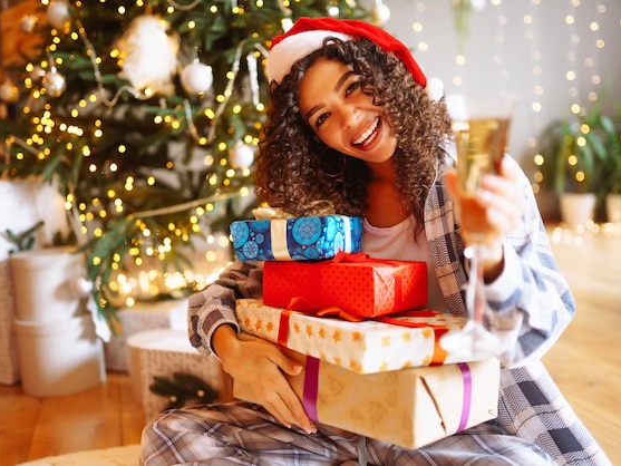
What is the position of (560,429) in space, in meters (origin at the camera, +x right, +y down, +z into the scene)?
(0.41, 0.32, 1.06)

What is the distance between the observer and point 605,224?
4.40m

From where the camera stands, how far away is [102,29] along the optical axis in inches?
81.9

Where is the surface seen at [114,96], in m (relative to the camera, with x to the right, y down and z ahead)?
(-0.64, -0.45, 2.13)

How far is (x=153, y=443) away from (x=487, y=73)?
401 cm

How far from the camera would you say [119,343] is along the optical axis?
7.23ft

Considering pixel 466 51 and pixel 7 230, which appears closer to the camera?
pixel 7 230

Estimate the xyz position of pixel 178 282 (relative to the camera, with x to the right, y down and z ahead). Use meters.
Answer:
(-0.47, 0.18, 2.31)

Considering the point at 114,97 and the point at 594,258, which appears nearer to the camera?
the point at 114,97

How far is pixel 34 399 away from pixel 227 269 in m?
1.04

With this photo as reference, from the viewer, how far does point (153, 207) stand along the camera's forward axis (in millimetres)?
2099

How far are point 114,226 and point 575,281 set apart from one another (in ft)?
6.78

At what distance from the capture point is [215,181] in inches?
81.2

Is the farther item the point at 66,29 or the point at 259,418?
the point at 66,29

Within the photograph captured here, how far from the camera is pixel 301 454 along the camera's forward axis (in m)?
1.13

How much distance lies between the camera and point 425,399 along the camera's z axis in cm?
87

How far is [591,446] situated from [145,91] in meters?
1.55

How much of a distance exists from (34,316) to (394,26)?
312 cm

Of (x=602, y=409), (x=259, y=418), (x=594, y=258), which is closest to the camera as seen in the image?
(x=259, y=418)

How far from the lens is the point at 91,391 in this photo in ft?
6.65

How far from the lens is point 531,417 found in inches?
42.2

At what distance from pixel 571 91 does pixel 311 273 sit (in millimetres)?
4246

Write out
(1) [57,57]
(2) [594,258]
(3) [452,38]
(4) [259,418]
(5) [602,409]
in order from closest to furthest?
(4) [259,418] → (5) [602,409] → (1) [57,57] → (2) [594,258] → (3) [452,38]
